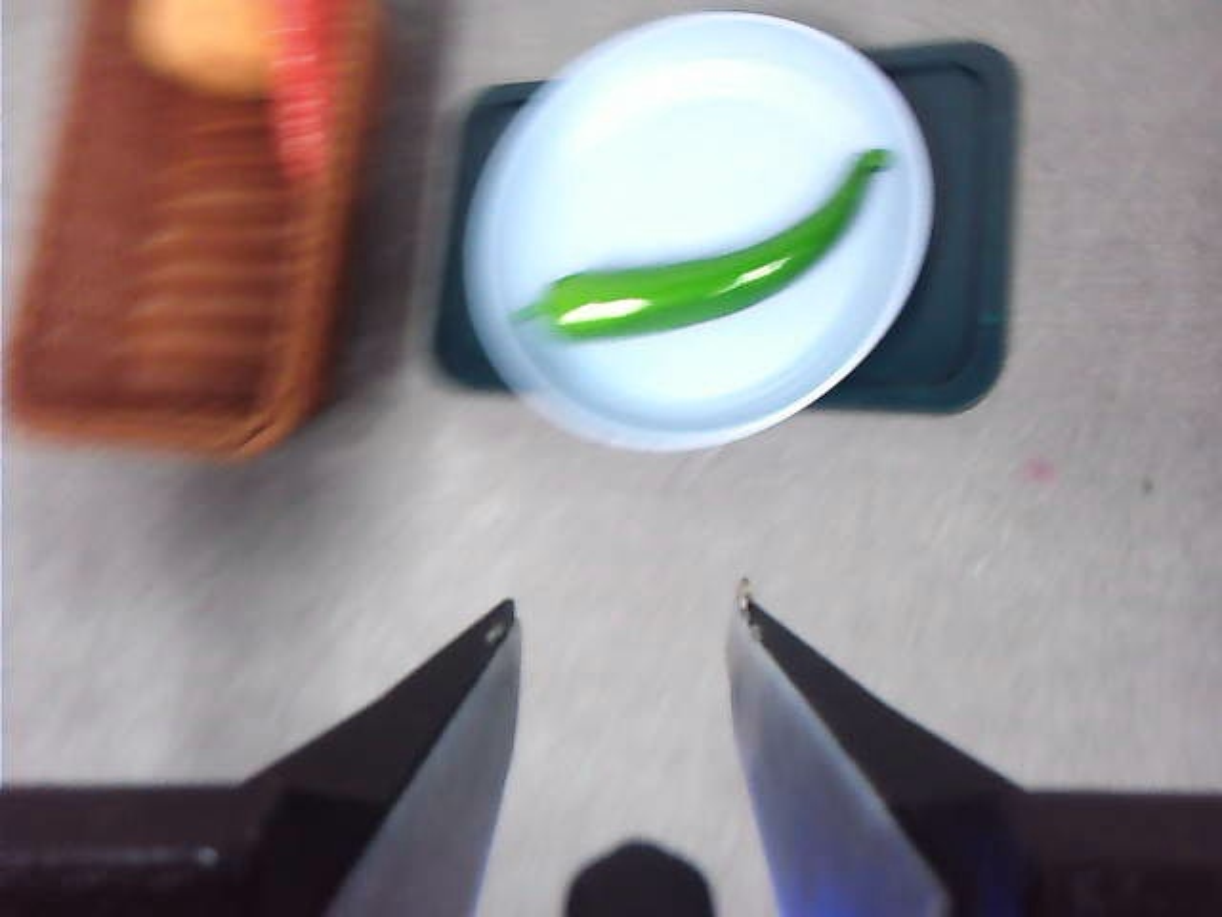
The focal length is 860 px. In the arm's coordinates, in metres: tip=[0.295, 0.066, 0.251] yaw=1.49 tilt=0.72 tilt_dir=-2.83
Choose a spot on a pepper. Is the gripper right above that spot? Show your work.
Pepper: at (634, 300)
Spot straight below the gripper: (803, 675)
Error right in the picture ≈ -0.059 m
Error up in the picture ≈ 0.154 m
Picture right, in the arm's axes = (cos(yaw), sin(yaw)) = (cos(1.49), sin(1.49)) = (0.081, 0.997)
Picture up, in the arm's axes = (-sin(yaw), cos(yaw)) = (-0.997, 0.081)
Move = error right × picture right + error up × picture up = -0.059 × (0.081, 0.997) + 0.154 × (-0.997, 0.081) = (-0.158, -0.046) m
Target = tip + move = (0.295, 0.066) + (-0.158, -0.046) = (0.137, 0.020) m
Distance to move = √((-0.158)² + (-0.046)²) = 0.165 m
Lined up (within 0.02 m)? 0.165 ≥ 0.02, so no
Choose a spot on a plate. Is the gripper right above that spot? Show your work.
Plate: at (694, 134)
Spot straight below the gripper: (803, 675)
Error right in the picture ≈ -0.037 m
Error up in the picture ≈ 0.246 m
Picture right, in the arm's axes = (cos(yaw), sin(yaw)) = (cos(1.49), sin(1.49)) = (0.081, 0.997)
Picture up, in the arm's axes = (-sin(yaw), cos(yaw)) = (-0.997, 0.081)
Move = error right × picture right + error up × picture up = -0.037 × (0.081, 0.997) + 0.246 × (-0.997, 0.081) = (-0.248, -0.017) m
Target = tip + move = (0.295, 0.066) + (-0.248, -0.017) = (0.047, 0.049) m
Distance to move = √((-0.248)² + (-0.017)²) = 0.249 m
Lined up (within 0.02 m)? 0.249 ≥ 0.02, so no
